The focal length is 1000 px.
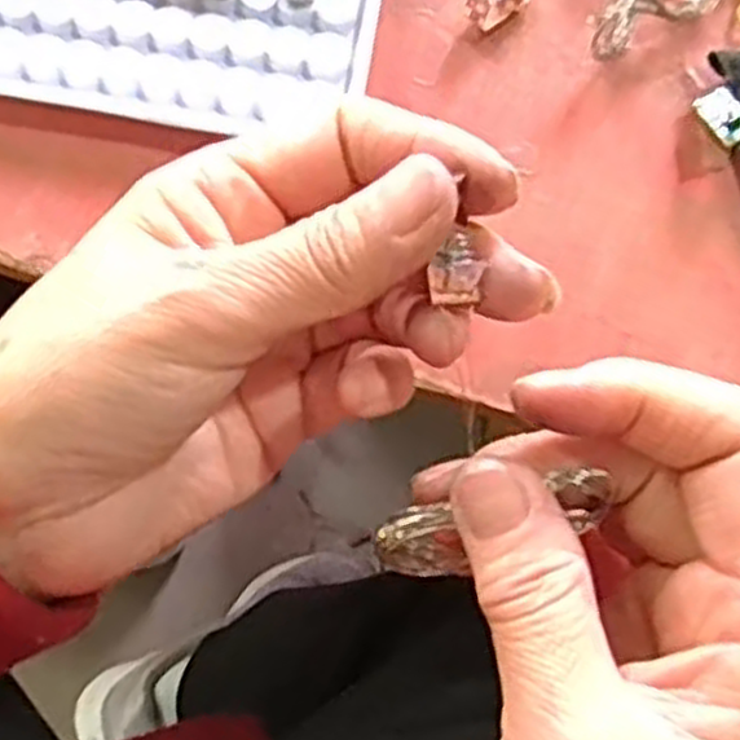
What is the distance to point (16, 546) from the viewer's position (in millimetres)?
199

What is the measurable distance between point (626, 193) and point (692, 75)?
0.143 ft

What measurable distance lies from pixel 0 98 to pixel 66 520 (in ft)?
0.50

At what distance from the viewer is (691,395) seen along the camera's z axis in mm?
185

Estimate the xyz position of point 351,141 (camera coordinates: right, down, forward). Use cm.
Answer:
(-0.4, -4.8, 21.5)

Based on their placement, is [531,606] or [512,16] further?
[512,16]

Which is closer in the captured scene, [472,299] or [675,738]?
[675,738]

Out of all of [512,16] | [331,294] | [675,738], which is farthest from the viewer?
[512,16]

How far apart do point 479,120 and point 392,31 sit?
3.9 cm

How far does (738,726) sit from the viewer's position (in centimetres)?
17.4

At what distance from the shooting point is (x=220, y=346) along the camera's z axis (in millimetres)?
192

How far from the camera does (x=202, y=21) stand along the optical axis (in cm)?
30.0

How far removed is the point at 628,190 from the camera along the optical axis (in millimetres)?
308

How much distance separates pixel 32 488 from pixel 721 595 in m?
0.13

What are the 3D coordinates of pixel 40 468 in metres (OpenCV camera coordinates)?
(-0.065, 0.019, 0.192)

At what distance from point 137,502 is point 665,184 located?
0.19 metres

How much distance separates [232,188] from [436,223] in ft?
0.16

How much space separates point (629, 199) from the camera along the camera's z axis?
0.31 meters

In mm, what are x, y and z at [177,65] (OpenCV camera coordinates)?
(-57, -89, 295)

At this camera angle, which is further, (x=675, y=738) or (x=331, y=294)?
(x=331, y=294)

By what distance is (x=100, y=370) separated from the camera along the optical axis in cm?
18.6

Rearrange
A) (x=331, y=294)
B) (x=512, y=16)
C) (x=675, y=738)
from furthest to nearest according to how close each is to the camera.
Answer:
(x=512, y=16), (x=331, y=294), (x=675, y=738)

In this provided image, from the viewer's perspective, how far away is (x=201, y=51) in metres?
0.30
